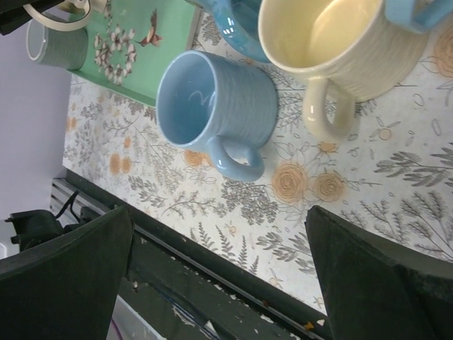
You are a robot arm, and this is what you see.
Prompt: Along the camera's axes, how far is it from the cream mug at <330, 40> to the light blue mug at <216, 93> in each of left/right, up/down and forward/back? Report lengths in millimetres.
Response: 103 to the left, 52 down, 16 back

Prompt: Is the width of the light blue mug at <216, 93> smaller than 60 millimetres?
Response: Nope.

